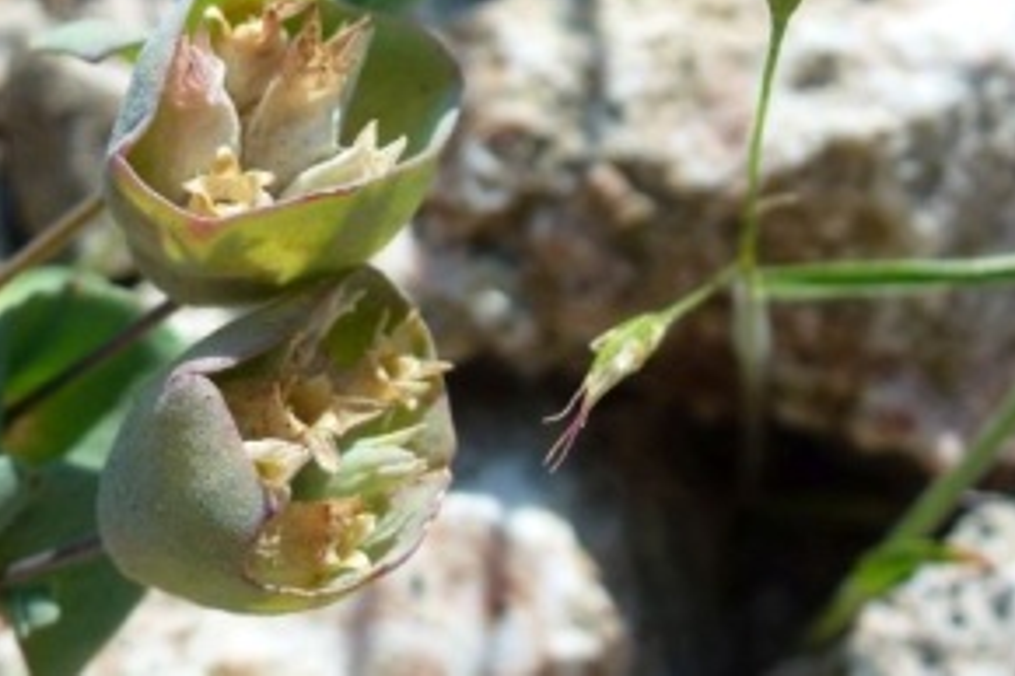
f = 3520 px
deeper of the flower head at (x=285, y=453) and the green leaf at (x=953, y=271):
The green leaf
deeper of the surface at (x=148, y=446) and the surface at (x=540, y=211):
The surface at (x=540, y=211)
the surface at (x=554, y=85) camera depth:
16 cm
the gray rock at (x=845, y=159) distance from lens:
16 cm
